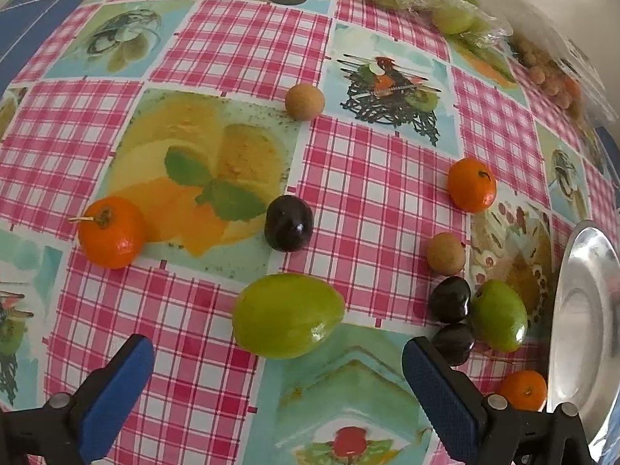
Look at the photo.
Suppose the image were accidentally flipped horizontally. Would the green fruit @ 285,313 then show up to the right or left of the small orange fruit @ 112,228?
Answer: left
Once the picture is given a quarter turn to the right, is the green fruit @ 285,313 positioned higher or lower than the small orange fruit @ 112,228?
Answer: lower
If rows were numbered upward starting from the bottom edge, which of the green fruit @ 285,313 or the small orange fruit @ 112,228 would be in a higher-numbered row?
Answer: the small orange fruit
